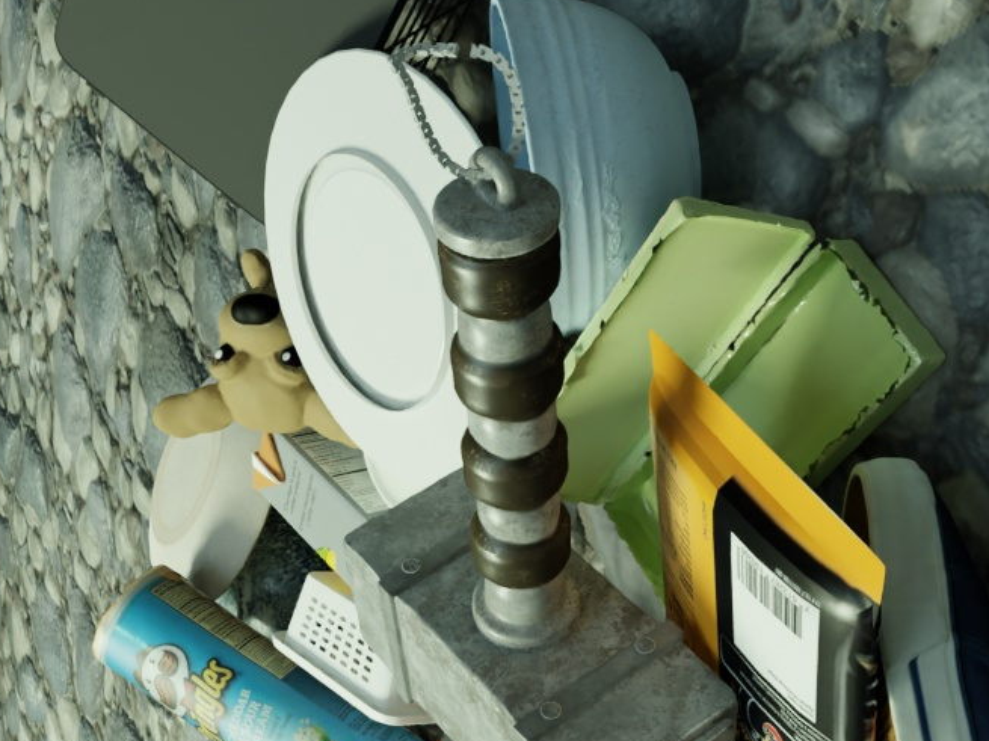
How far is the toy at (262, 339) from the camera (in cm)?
80.6
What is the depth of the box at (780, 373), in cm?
59.4
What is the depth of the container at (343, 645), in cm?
80.6
